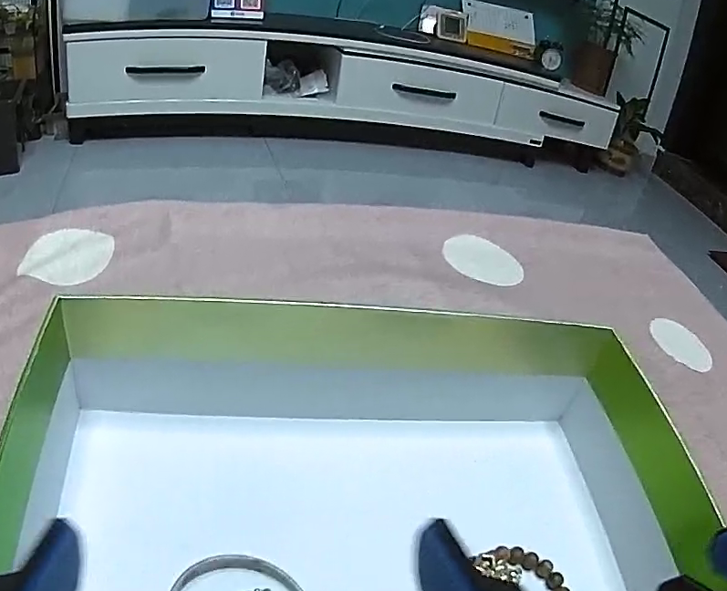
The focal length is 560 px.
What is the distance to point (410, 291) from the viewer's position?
393 millimetres

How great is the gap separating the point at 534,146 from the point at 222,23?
122.8 cm

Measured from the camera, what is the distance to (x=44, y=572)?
7.5cm

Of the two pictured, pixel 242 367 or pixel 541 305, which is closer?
pixel 242 367

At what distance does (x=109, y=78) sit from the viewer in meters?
1.47

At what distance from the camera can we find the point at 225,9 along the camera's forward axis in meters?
1.55

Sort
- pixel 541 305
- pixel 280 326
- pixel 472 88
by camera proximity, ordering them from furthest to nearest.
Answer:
1. pixel 472 88
2. pixel 541 305
3. pixel 280 326

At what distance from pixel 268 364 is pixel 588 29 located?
2.48 meters

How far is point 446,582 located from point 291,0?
206.0 cm

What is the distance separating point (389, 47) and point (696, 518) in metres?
1.74

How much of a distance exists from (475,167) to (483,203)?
0.30 metres

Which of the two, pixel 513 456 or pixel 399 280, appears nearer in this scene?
pixel 513 456

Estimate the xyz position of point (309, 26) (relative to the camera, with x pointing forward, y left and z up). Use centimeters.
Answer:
(167.4, 13.4, 87.7)

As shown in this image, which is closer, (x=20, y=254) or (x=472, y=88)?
(x=20, y=254)

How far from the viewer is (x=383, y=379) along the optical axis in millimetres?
270

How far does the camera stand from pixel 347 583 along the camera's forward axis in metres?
0.21

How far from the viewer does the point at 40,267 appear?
0.34 m

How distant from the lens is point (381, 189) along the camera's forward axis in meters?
1.65

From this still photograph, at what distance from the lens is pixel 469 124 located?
6.375 feet

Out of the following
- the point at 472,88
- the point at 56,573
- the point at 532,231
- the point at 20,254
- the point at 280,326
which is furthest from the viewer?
the point at 472,88

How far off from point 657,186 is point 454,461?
2.77m

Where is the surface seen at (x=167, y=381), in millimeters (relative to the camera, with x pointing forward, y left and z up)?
(246, 91, -39)

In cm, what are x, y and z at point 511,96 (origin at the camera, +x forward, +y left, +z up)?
(192.5, -56.2, 73.2)
